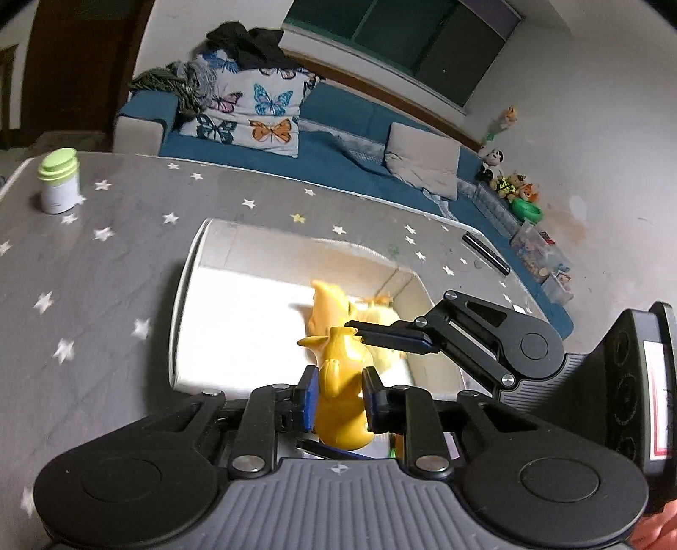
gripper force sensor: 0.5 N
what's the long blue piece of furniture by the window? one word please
couch
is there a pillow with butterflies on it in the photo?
yes, there's a butterfly pillow on the couch.
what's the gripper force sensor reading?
the gripper force sensor reads 0.5 N.
From where this photo was taken, how far away is the spot @ (x=487, y=254) in centimetres? Number only.
78.0
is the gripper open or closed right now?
it's partly open, with a yellow toy between its fingers.
